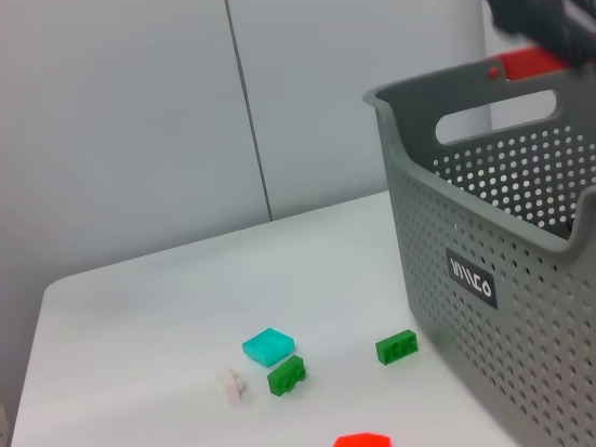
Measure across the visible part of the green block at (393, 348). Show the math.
True size: about 3.4 cm
Edges: (378, 355), (416, 339)
Size in the image = sqrt((416 - 378)^2 + (355 - 339)^2) = 41 px
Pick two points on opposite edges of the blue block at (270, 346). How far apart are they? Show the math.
True size: about 3.5 cm
Edges: (252, 358), (287, 336)
Size in the image = sqrt((287 - 252)^2 + (358 - 336)^2) = 41 px
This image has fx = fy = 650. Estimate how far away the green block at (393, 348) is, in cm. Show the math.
Depth = focal length * true size / size in the image = 650 * 3.4 / 41 = 53.9 cm
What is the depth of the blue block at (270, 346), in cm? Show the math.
Depth = focal length * true size / size in the image = 650 * 3.5 / 41 = 55.5 cm
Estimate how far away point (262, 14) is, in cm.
79.5
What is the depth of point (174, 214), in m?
0.853
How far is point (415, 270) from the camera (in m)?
0.508
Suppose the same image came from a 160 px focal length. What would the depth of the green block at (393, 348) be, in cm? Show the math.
Depth = focal length * true size / size in the image = 160 * 3.4 / 41 = 13.3 cm
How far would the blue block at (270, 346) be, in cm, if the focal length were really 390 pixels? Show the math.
Depth = focal length * true size / size in the image = 390 * 3.5 / 41 = 33.3 cm
